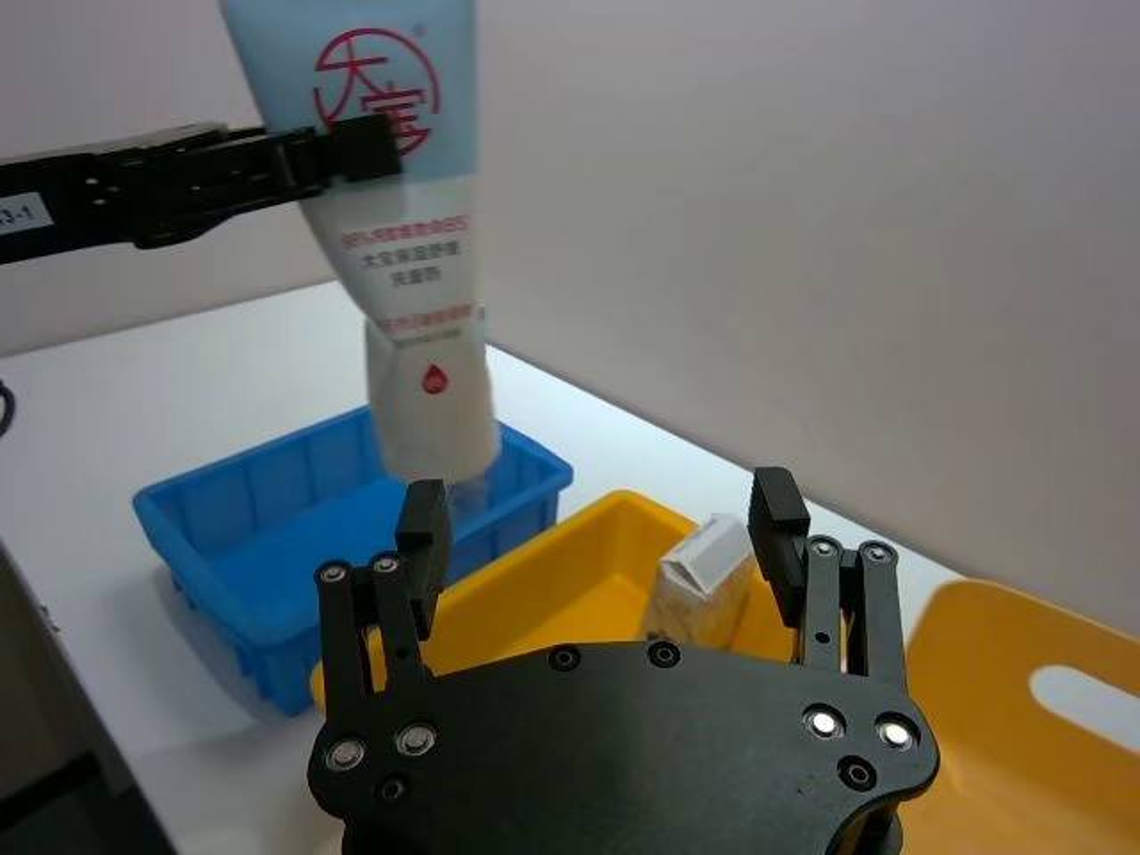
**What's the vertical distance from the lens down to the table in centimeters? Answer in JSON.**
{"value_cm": 36}

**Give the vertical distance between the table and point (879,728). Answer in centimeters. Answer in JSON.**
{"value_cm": 28}

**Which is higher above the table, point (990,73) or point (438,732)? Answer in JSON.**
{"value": "point (990,73)"}

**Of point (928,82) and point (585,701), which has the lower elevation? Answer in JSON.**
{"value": "point (585,701)"}

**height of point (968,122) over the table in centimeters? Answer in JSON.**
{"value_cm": 32}

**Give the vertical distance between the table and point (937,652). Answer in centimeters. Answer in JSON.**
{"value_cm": 7}

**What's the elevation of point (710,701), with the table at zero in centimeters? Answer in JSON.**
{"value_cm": 28}

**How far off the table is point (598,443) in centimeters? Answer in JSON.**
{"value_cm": 0}

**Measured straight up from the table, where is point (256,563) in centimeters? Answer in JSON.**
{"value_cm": 0}

